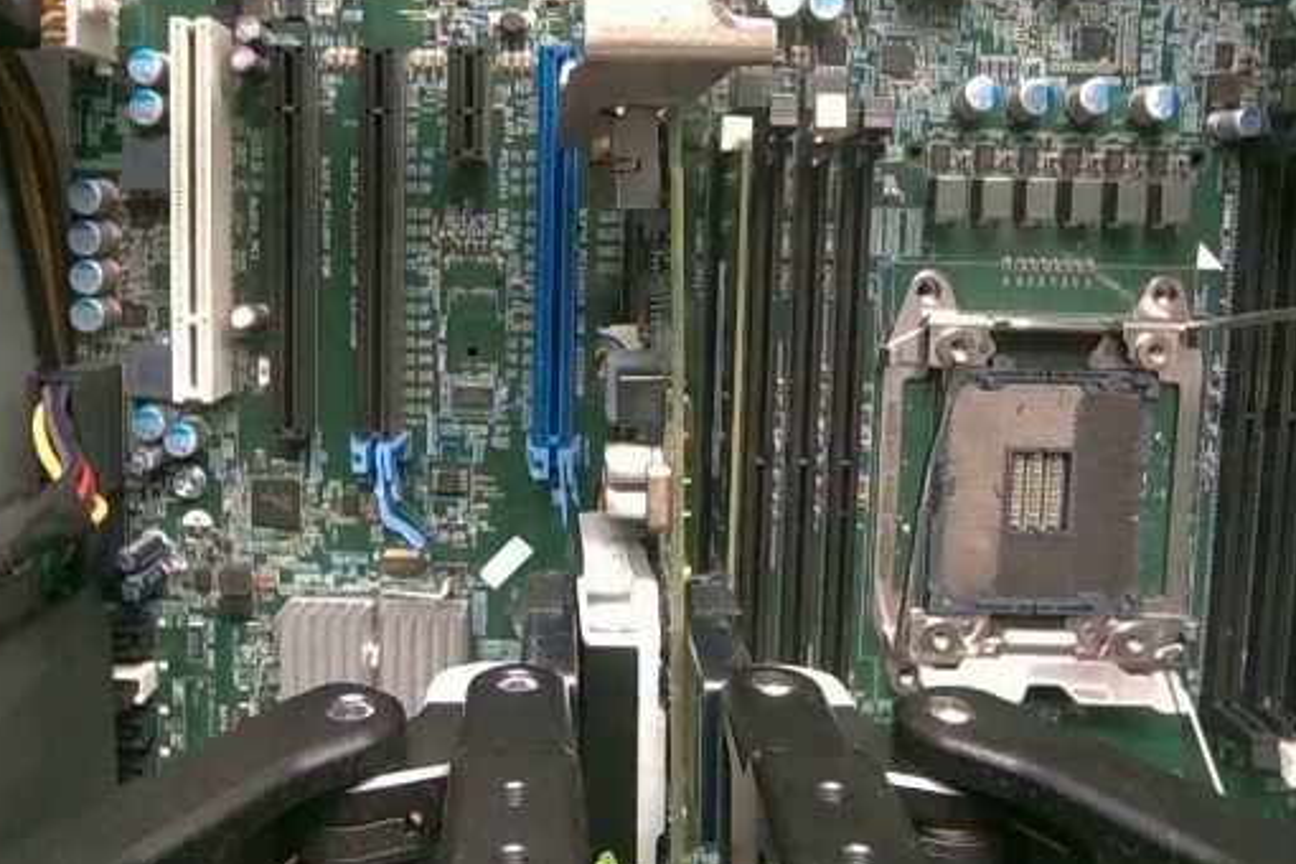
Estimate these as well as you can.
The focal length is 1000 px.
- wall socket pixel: can't see any wall socket
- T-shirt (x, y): not visible
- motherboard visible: true
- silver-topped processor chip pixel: not in the image
